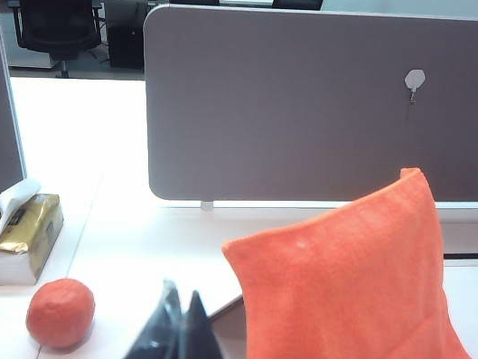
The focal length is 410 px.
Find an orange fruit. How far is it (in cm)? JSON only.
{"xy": [60, 313], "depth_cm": 43.7}
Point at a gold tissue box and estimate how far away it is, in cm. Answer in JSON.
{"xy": [14, 261], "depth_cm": 52.9}
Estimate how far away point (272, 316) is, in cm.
31.1
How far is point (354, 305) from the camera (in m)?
0.34
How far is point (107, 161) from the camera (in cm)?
86.0
